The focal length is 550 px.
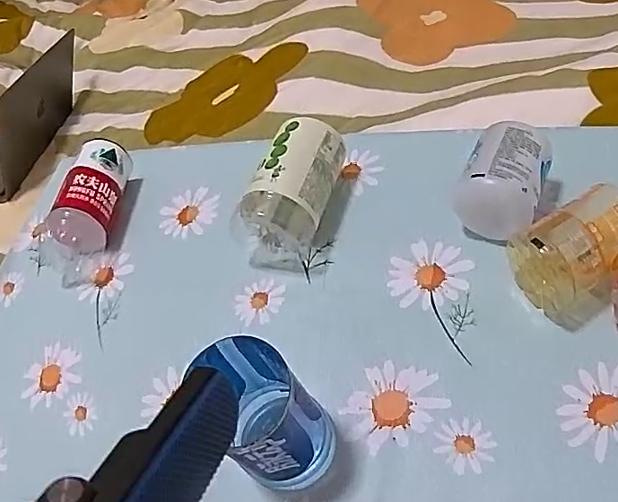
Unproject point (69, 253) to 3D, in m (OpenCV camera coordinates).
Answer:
(-0.217, 0.005, 0.461)

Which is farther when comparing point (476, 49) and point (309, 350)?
point (476, 49)

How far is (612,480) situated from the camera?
0.875 ft

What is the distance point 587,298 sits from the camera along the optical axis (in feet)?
1.124

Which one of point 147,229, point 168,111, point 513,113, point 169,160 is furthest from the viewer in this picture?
point 168,111

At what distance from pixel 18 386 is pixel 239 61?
2.412ft

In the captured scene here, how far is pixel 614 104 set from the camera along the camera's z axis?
555 mm

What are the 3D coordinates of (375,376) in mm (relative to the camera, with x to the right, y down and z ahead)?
(41, 82, 353)

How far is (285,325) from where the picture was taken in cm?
39.6

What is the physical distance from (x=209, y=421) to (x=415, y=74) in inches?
32.21

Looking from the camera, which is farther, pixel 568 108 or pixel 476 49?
pixel 476 49

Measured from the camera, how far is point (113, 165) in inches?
19.57

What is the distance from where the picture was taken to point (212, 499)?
0.328 metres

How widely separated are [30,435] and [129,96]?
77.7cm

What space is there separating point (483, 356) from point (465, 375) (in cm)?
1.8

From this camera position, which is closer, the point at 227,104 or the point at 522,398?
the point at 522,398

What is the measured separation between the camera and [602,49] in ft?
2.353

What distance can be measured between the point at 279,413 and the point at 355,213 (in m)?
0.204

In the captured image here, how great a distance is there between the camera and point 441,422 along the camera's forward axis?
32.2 cm

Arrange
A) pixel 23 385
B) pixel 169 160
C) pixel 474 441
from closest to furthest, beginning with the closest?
pixel 474 441, pixel 23 385, pixel 169 160

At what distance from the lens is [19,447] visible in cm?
38.6

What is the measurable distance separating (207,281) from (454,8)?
0.763 metres

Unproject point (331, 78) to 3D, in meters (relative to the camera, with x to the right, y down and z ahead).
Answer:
(0.028, -0.266, 0.831)
